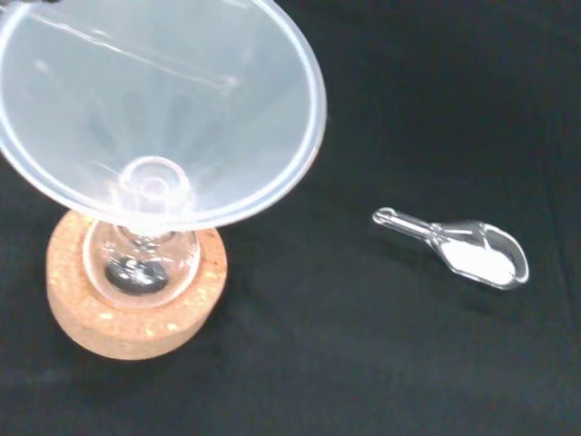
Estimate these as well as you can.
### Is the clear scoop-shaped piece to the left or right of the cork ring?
To the right.

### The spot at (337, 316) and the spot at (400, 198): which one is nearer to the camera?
The spot at (337, 316).

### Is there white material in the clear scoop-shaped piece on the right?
Yes, there is.

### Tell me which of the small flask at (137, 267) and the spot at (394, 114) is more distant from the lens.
The spot at (394, 114).

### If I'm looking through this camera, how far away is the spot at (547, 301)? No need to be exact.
Around 366 millimetres.

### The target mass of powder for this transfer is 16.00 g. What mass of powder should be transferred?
The target mass of powder is 16.00 g.

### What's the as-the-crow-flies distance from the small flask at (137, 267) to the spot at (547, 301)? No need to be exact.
Around 269 millimetres.

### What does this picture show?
A wide translucent funnel sits above a round glass vessel on a cork ring, with a clear scoop-shaped piece holding white material to the right, all on a black surface.

